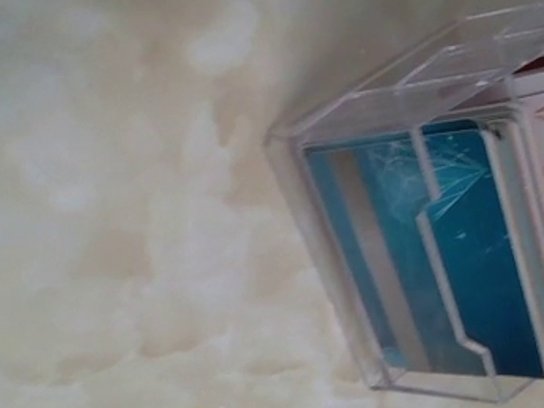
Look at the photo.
If I'm looking through this camera, how far away is the thin plastic credit cards at x=486, y=258? In meters, please. Number only. 0.173
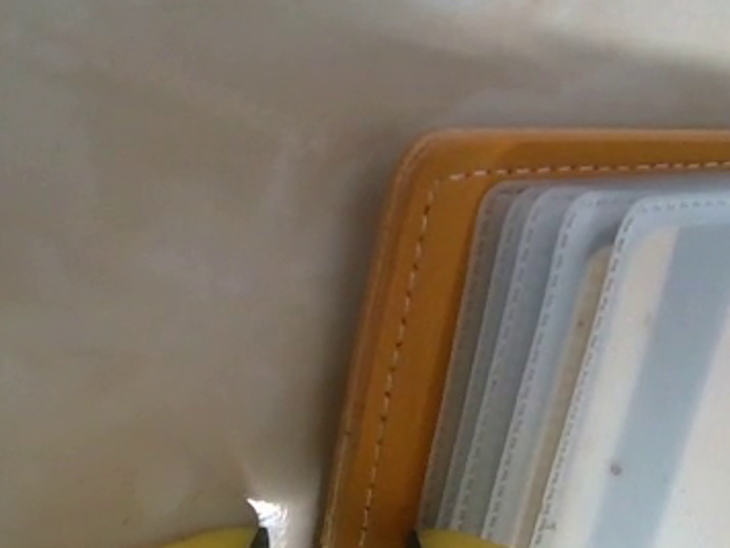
If I'm looking through this camera, how far away is the spot at pixel x=74, y=364? In meters, please. Number only. 0.073
